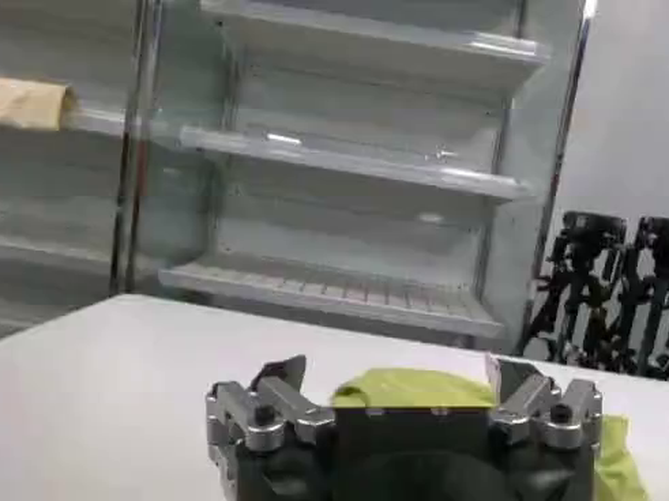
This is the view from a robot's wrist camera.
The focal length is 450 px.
distance the spot at 654,301 to the spot at 315,162 (inches): 41.7
distance from camera to the spot at 236,110 (inches): 60.4
the spot at 130,140 ↔ the spot at 151,429 distance (inches): 33.5
the spot at 6,91 camera depth (inches): 47.1
